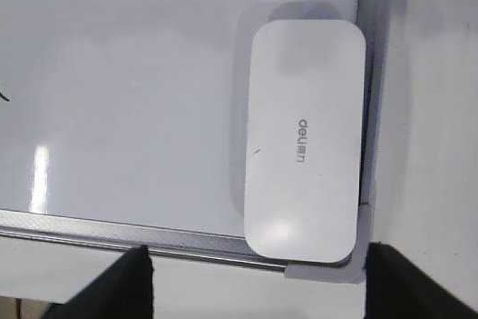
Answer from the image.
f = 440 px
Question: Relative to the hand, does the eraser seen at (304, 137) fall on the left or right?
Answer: I'd say right.

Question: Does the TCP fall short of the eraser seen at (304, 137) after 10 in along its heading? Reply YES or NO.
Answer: NO.

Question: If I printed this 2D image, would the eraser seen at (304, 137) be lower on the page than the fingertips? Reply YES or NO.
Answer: NO.

